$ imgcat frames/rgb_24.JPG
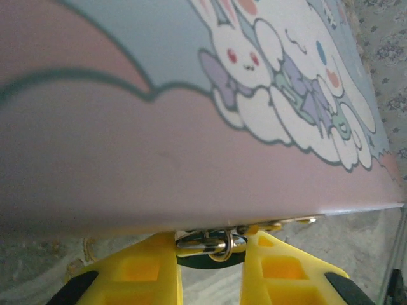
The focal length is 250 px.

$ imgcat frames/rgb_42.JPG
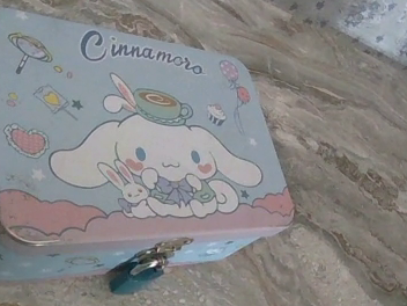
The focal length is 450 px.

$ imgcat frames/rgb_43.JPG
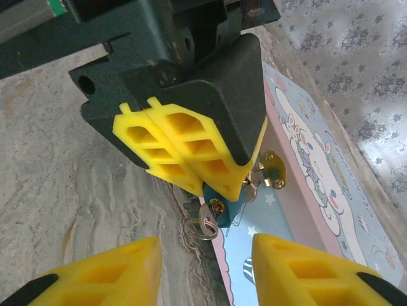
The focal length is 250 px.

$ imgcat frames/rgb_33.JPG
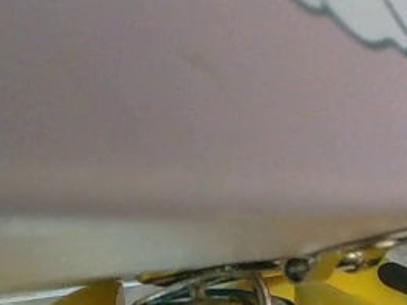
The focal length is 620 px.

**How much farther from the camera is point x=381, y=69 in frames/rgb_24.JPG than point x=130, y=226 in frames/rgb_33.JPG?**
0.453 m

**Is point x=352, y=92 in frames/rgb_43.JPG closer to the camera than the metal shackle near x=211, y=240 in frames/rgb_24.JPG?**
Nope

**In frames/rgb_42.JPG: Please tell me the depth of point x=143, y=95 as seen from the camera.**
0.261 m

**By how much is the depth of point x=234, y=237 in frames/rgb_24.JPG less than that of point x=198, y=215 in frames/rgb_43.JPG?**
0.115 m

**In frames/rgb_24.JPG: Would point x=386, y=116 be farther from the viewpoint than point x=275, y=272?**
Yep

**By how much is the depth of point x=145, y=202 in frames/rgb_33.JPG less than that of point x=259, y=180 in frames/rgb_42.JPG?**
0.233 m

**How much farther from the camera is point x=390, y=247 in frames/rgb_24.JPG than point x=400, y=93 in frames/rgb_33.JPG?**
0.378 m

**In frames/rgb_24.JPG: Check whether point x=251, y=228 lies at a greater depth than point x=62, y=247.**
Nope

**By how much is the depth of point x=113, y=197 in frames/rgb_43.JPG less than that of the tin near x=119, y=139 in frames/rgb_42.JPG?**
0.076 m

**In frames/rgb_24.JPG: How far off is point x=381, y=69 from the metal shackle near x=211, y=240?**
0.597 m

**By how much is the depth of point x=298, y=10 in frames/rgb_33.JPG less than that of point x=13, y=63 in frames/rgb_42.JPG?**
0.153 m

